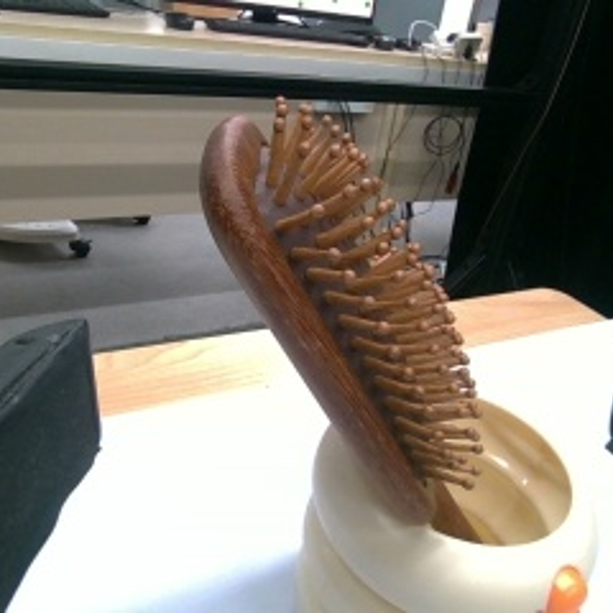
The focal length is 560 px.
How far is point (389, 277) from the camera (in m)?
0.133
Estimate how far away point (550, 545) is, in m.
0.173
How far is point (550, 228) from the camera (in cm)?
143.9
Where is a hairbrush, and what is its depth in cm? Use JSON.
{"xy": [348, 297], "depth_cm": 12.7}
